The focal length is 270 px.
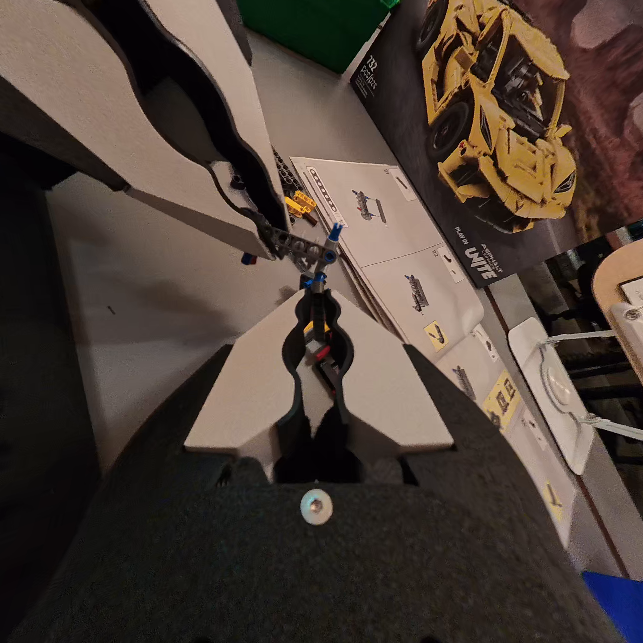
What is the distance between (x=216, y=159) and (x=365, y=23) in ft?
1.295

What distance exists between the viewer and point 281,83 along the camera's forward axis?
32.0 cm

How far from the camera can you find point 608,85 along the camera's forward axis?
0.267 m

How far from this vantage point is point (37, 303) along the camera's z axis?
12.6 cm

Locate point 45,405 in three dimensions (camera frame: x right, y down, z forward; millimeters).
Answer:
(-118, 36, 115)

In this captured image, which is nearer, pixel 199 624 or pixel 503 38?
pixel 199 624

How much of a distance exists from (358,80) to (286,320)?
0.475 m

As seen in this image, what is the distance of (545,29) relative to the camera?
0.911 ft

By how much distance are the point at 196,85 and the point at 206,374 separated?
0.099 m

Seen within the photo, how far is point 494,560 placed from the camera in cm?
4.3

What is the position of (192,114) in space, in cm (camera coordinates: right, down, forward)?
(-5.2, -8.4, 10.9)

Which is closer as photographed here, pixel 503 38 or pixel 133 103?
pixel 133 103

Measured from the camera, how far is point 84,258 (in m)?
0.156

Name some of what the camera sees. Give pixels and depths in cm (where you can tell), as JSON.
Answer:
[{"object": "grey table", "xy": [146, 264], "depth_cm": 17.3}, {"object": "blue pin", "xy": [308, 284]}]

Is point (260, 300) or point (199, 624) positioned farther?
point (260, 300)

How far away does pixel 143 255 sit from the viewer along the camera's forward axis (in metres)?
0.174

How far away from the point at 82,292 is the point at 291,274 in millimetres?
138

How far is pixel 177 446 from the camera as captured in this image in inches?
2.52
